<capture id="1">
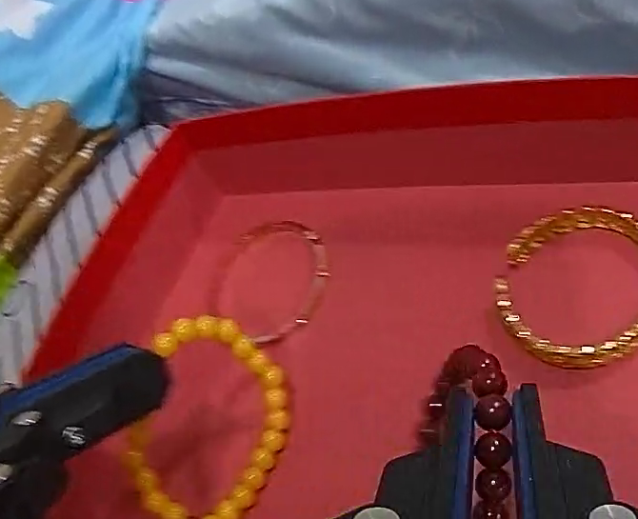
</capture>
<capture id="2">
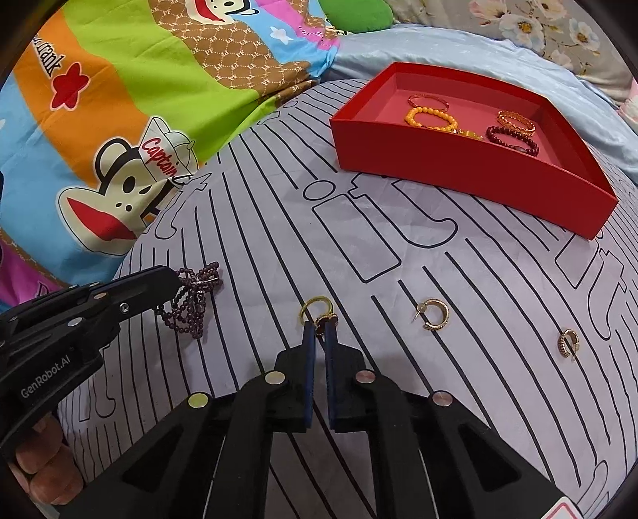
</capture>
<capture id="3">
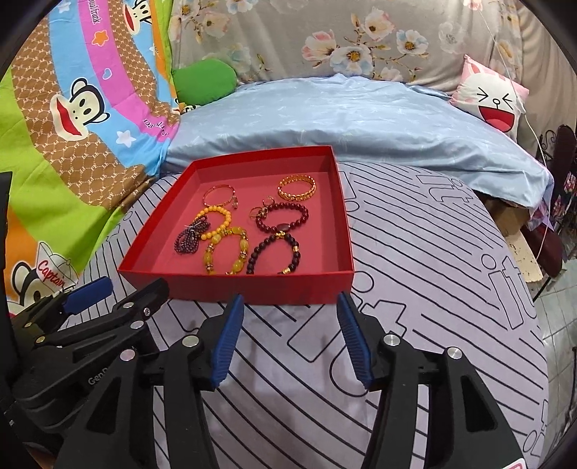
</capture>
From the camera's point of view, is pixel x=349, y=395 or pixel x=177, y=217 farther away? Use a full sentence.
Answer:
When pixel x=177, y=217 and pixel x=349, y=395 are compared by camera distance, the farther is pixel x=177, y=217.
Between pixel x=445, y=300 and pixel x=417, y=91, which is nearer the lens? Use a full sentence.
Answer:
Comparing pixel x=417, y=91 with pixel x=445, y=300, the nearer to the camera is pixel x=445, y=300.
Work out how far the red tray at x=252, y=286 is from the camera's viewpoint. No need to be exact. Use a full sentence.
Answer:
The camera sees the red tray at x=252, y=286 at a depth of 178 millimetres.
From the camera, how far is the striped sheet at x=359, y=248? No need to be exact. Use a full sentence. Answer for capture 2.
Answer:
The depth at the striped sheet at x=359, y=248 is 155 millimetres.
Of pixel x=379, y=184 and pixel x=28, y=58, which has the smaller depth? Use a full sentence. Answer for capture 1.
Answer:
Between pixel x=379, y=184 and pixel x=28, y=58, the one more in the foreground is pixel x=379, y=184.
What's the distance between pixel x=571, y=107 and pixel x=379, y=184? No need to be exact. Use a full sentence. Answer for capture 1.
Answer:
In the real scene, pixel x=571, y=107 and pixel x=379, y=184 are separated by 89 millimetres, point to point.
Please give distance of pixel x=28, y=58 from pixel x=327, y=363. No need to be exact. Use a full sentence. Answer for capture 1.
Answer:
Taking depth into account, pixel x=28, y=58 and pixel x=327, y=363 are 392 millimetres apart.
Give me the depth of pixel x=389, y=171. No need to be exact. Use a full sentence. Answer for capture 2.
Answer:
The depth at pixel x=389, y=171 is 177 millimetres.
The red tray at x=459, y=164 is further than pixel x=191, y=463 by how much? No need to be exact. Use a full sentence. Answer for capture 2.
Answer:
Depth-wise, the red tray at x=459, y=164 exceeds pixel x=191, y=463 by 99 millimetres.
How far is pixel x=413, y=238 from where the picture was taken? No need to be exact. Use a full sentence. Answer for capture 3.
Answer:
The camera sees pixel x=413, y=238 at a depth of 235 millimetres.
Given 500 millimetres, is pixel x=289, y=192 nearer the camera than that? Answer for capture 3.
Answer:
yes
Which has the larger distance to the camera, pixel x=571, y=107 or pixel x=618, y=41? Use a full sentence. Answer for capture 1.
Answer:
Between pixel x=571, y=107 and pixel x=618, y=41, the greater distance from the camera belongs to pixel x=618, y=41.
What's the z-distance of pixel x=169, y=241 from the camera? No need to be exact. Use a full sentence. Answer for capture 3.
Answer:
The camera's distance to pixel x=169, y=241 comes out to 281 millimetres.
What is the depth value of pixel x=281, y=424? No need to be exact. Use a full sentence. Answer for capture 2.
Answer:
Pixel x=281, y=424 sits 64 millimetres from the camera.
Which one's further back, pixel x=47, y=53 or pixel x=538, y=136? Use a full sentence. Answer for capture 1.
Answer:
Comparing how far pixel x=47, y=53 and pixel x=538, y=136 are from the camera, the farther is pixel x=47, y=53.
